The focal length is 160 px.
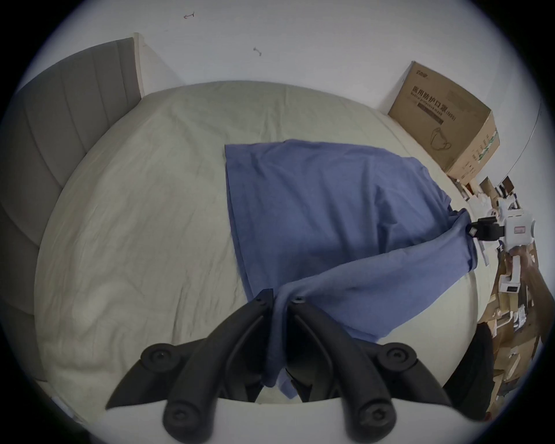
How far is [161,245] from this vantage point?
6.12 inches

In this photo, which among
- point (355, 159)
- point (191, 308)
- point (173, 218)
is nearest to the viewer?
point (191, 308)

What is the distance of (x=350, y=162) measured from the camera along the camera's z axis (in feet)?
0.95

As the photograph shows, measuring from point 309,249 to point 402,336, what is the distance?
6.89 inches

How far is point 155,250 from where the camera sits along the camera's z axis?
151 mm

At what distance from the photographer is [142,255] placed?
0.14m

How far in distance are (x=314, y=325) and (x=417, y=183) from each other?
0.43 meters

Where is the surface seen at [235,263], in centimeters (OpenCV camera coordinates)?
(-4.3, 4.1, 16.2)

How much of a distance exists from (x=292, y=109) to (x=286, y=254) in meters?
0.44

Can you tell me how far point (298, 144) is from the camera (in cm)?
28.9

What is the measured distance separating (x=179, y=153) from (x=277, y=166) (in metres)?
0.17

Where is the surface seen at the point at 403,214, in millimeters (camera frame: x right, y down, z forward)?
(221, -14, 235)

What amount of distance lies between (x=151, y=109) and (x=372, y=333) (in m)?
0.76

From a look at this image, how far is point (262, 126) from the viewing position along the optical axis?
320mm

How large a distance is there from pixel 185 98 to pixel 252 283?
0.62 meters

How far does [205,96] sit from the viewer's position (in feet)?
1.36

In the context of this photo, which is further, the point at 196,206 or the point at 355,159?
the point at 355,159

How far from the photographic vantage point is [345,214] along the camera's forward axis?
21.9 centimetres

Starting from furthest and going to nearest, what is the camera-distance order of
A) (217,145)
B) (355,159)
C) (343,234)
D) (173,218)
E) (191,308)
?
1. (355,159)
2. (217,145)
3. (343,234)
4. (173,218)
5. (191,308)

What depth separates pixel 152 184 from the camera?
196 millimetres

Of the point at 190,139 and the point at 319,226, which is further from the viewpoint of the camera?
the point at 190,139

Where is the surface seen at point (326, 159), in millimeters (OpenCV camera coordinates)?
(91, -117, 281)

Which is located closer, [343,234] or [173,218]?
[173,218]
